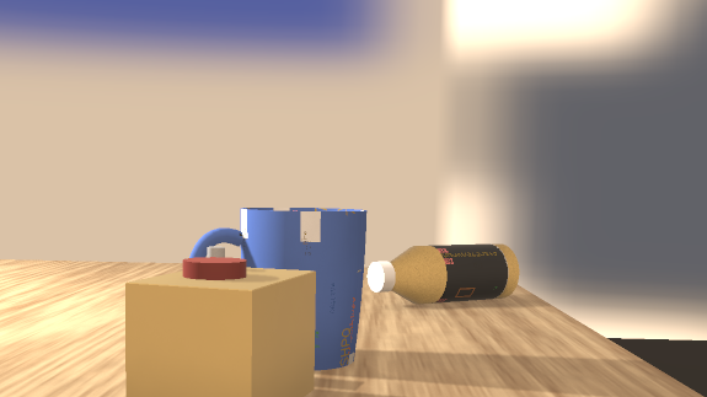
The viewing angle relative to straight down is 89 degrees.
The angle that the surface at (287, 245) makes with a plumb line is 2 degrees.
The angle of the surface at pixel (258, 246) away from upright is 2 degrees.
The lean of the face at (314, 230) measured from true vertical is 1 degree.
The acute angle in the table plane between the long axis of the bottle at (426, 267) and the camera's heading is 58 degrees.
